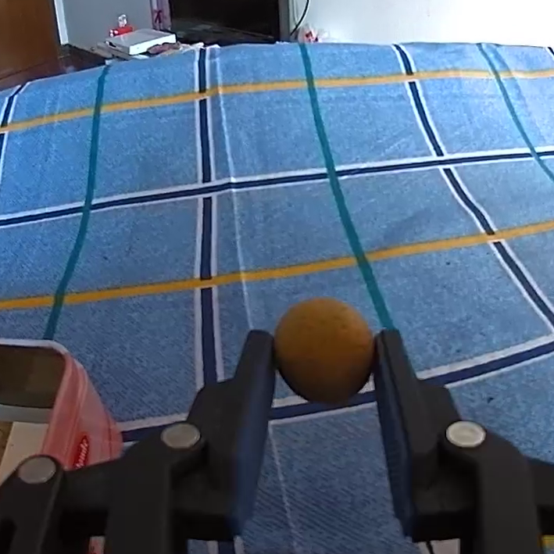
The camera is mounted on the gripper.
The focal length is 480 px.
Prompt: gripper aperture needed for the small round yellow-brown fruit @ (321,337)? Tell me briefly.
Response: Maybe 2.3 centimetres.

